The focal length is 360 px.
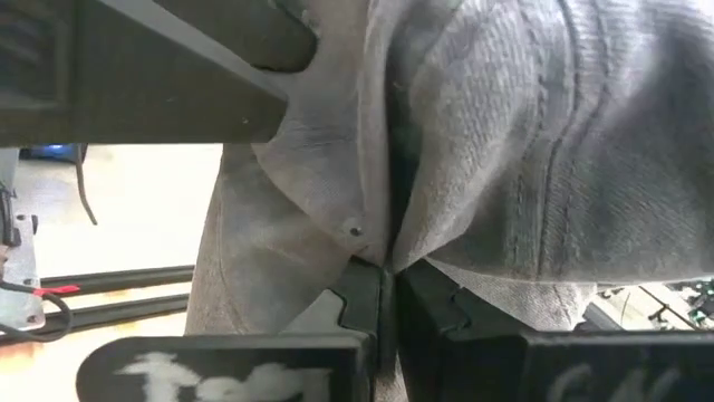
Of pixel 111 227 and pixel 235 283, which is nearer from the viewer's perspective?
pixel 235 283

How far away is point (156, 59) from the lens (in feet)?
0.200

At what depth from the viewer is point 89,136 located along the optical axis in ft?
0.204

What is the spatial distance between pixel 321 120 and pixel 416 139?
2.3cm

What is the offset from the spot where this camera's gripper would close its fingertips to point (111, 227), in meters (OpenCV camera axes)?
(-0.398, 0.025, 0.462)

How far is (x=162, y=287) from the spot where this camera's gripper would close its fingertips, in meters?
0.516

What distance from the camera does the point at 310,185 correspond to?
87 millimetres

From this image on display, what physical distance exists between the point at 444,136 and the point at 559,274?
0.051 m

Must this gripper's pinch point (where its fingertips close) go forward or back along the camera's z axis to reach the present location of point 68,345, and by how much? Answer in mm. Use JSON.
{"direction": "forward", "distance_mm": 305}

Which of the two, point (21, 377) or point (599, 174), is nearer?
point (599, 174)

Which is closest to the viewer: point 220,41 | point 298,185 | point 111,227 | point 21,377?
point 220,41

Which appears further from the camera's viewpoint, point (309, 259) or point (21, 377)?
point (21, 377)

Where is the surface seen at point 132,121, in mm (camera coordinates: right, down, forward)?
(-40, -14, 64)

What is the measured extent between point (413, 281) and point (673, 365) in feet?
0.152

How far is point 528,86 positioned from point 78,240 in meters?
0.625

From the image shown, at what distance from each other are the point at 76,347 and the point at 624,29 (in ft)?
1.812

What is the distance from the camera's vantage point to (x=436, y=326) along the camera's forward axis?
0.062 metres

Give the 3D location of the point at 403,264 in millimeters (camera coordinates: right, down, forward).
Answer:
(11, 15, 86)

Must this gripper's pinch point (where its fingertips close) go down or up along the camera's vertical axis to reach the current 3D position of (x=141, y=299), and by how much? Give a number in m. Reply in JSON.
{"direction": "down", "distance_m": 0.118}

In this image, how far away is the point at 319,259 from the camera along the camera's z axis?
0.098m

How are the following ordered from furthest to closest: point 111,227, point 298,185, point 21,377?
point 111,227
point 21,377
point 298,185

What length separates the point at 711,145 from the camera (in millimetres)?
86

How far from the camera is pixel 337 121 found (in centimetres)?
8.5

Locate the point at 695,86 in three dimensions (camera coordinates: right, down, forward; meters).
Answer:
(0.078, -0.026, 0.083)

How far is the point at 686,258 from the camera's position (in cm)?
9.2

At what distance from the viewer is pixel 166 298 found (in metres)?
0.513

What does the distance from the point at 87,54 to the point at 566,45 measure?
9.2 centimetres
